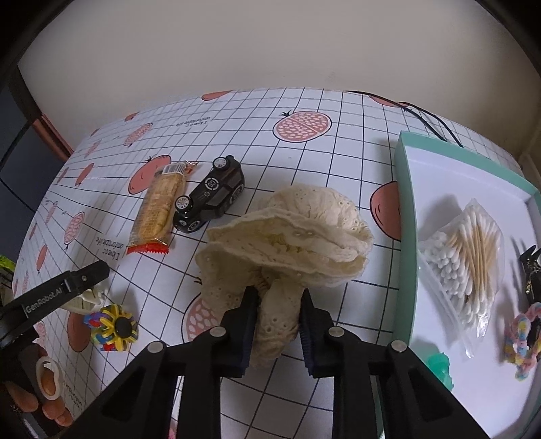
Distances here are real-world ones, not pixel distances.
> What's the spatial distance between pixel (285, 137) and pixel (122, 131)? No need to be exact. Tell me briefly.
Looks like 43 centimetres.
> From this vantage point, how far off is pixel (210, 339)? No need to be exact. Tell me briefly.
Around 7 centimetres.
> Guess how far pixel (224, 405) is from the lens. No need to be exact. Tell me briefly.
Roughly 10 centimetres.
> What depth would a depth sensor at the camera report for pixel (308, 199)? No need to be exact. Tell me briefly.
11 centimetres.
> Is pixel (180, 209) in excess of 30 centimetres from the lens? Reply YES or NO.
NO
